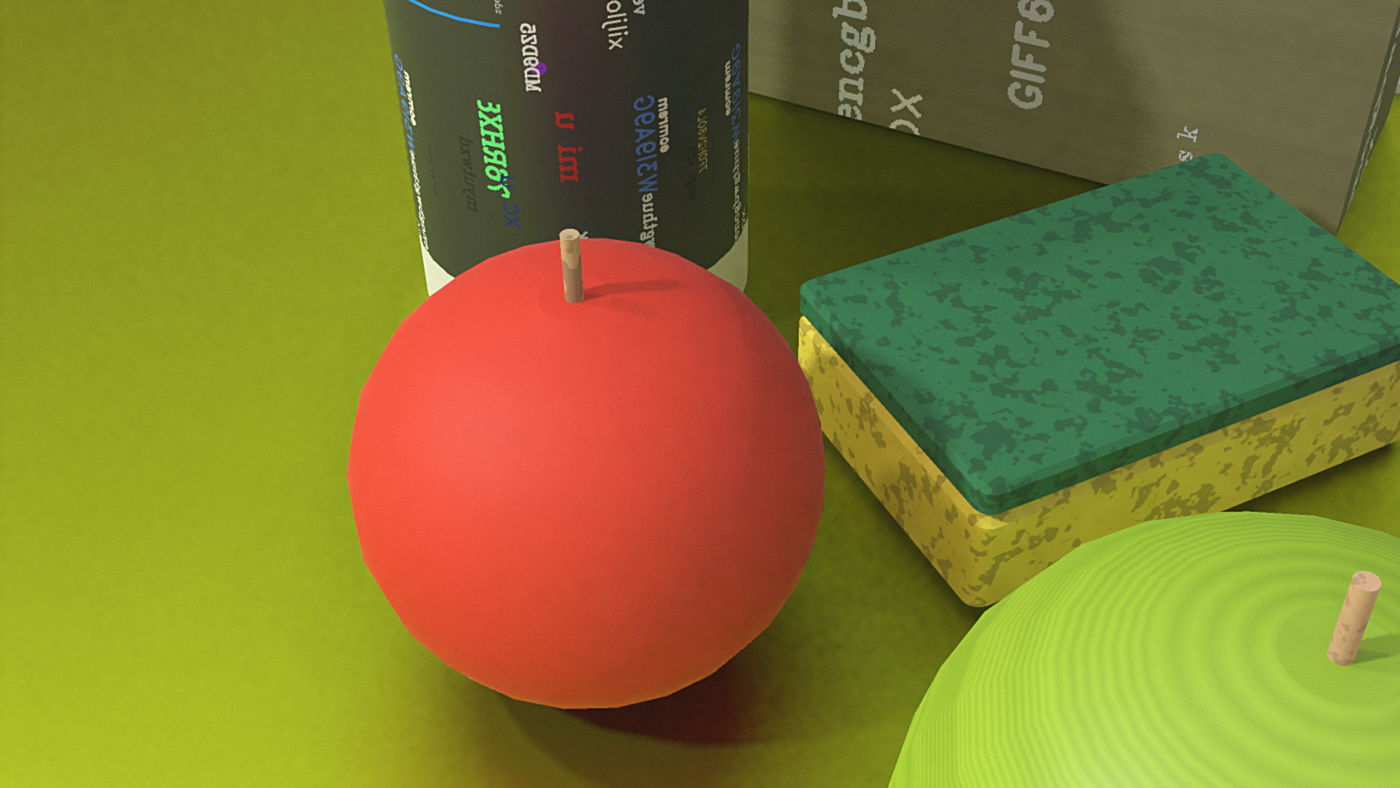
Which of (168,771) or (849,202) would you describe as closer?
(168,771)

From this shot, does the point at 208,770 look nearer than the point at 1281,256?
Yes

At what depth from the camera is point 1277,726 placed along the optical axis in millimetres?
153

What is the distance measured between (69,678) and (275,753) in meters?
0.037

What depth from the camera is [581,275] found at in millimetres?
220

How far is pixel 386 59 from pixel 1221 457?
8.78 inches

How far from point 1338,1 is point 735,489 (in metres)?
0.165

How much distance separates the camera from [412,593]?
0.223 m

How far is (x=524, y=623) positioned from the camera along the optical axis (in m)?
0.215

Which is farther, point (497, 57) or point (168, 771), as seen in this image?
point (497, 57)

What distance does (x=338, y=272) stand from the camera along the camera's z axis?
0.334 metres

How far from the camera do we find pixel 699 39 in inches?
10.86

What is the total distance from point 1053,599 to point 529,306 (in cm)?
8.2

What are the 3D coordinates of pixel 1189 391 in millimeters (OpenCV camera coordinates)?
(76, 0, 261)

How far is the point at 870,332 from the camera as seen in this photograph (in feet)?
0.896

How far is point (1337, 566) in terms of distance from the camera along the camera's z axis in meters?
0.169

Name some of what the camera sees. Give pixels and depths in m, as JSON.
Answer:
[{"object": "sponge", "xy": [1100, 368], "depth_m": 0.265}]

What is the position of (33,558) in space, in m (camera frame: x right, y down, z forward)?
(-0.109, 0.027, 0.276)
